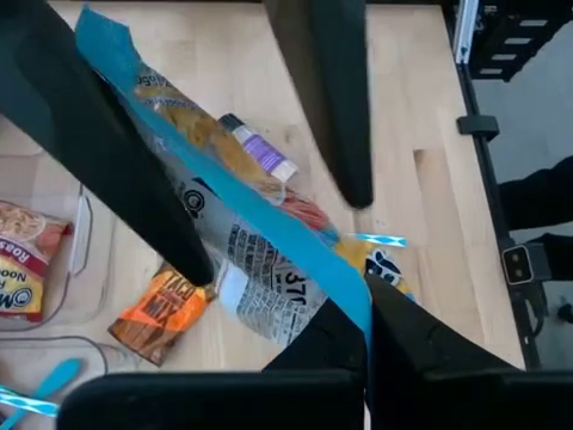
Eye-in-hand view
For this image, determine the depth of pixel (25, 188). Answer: 47.8 centimetres
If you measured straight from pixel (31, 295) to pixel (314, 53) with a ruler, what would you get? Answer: 44.0 centimetres
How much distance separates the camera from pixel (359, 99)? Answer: 8.2 centimetres
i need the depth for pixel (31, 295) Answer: 41.4 centimetres
